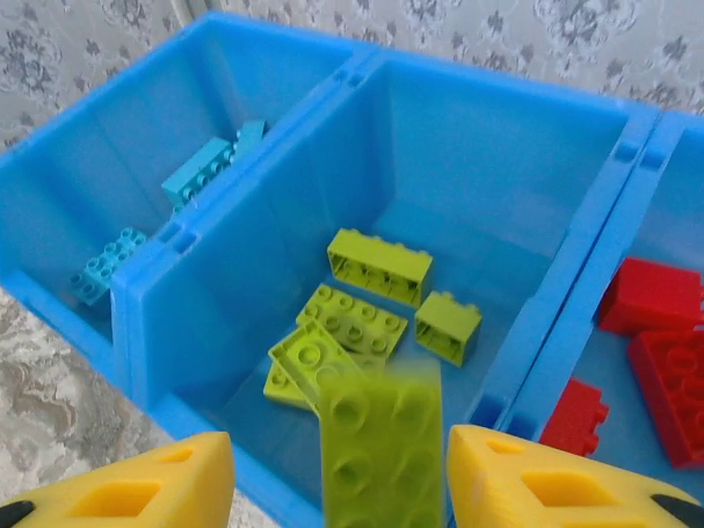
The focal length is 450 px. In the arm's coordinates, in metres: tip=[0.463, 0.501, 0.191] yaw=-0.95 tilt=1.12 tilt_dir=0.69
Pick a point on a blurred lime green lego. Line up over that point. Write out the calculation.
Blurred lime green lego: at (385, 464)
Going straight down, the gripper lands at: (342, 457)
Offset right in the image ≈ 0.008 m
Offset up in the image ≈ -0.001 m
Image right, in the arm's axes = (cos(yaw), sin(yaw)) = (cos(-0.95), sin(-0.95)) = (0.582, -0.813)
Image up, in the arm's axes = (-sin(yaw), cos(yaw)) = (0.813, 0.582)
Move = offset right × image right + offset up × image up = 0.008 × (0.582, -0.813) + (-0.001) × (0.813, 0.582) = (0.004, -0.007) m
New position = tip + move = (0.463, 0.501) + (0.004, -0.007) = (0.467, 0.494) m
Distance to move = √(0.004² + (-0.007)²) = 0.008 m
Lined up before moving (within 0.02 m)? 0.008 < 0.02, so yes
